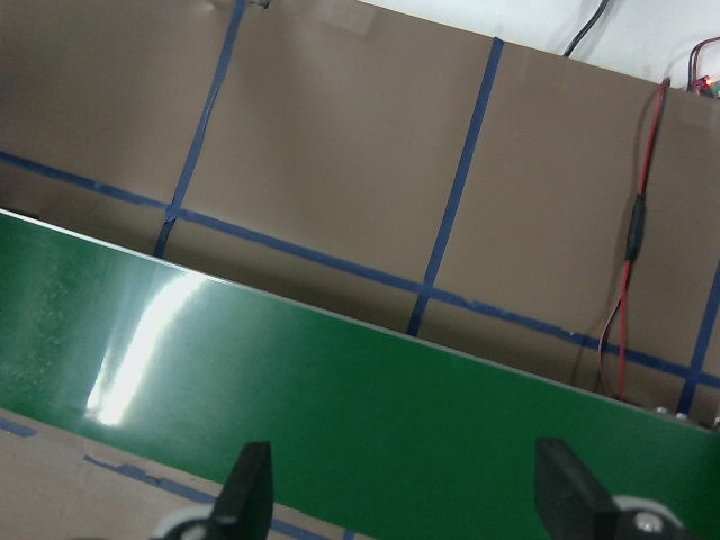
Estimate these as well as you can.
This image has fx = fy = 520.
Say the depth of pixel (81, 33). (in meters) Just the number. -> 0.499
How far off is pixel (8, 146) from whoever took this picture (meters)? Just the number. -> 0.501
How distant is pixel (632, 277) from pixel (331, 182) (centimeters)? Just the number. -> 27.6
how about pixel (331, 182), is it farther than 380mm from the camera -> Yes
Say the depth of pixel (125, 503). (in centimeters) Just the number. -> 48.0
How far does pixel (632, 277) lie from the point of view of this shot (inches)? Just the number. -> 17.7
